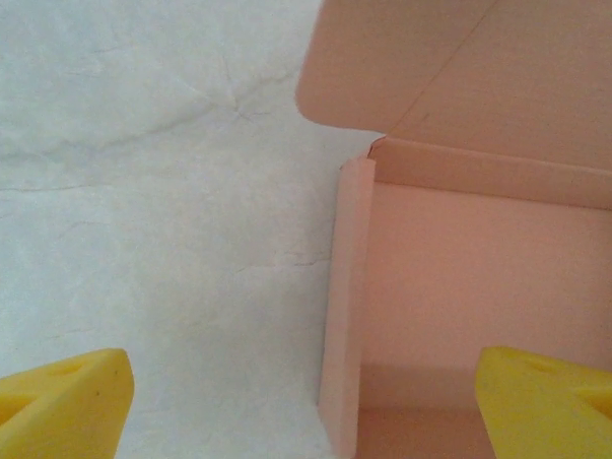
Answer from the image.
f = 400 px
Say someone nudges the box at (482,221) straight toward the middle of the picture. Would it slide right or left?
left
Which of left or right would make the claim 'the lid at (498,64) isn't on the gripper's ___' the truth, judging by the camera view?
left
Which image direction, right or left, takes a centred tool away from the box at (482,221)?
left
